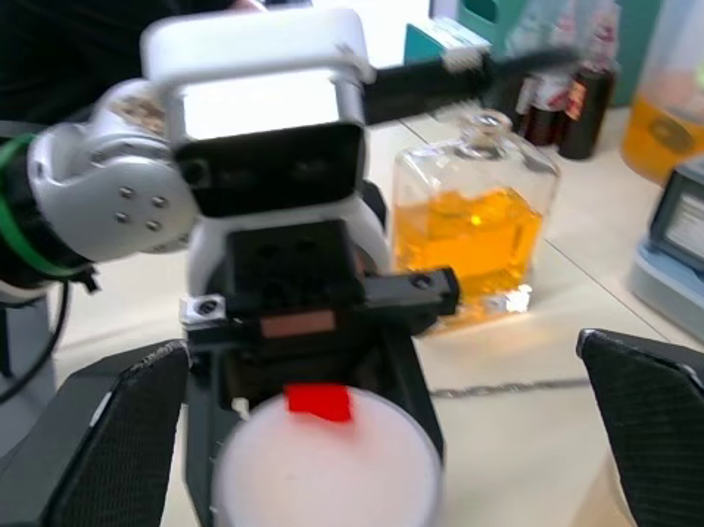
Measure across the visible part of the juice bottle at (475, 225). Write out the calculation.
True size: about 13.7 cm
Edge pixels: (475, 117), (475, 323)
Apparent size = 323 - 117 = 206 px
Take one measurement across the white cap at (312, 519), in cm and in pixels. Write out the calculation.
True size: about 3.8 cm
Edge pixels: (215, 525), (441, 512)
Apparent size = sqrt((441 - 215)^2 + (525 - 512)^2) = 226 px
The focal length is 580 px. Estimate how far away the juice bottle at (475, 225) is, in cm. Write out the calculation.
Distance from the camera = focal length * true size / apparent size = 580 * 13.7 / 206 = 38.6 cm
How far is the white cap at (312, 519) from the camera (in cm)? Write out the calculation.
Distance from the camera = focal length * true size / apparent size = 580 * 3.8 / 226 = 9.8 cm
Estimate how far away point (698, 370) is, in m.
0.073
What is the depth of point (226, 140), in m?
0.115
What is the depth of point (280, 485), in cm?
9.5
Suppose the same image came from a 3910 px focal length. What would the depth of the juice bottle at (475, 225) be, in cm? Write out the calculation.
Distance from the camera = focal length * true size / apparent size = 3910 * 13.7 / 206 = 260.0 cm
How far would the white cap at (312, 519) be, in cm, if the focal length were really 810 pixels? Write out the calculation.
Distance from the camera = focal length * true size / apparent size = 810 * 3.8 / 226 = 13.6 cm
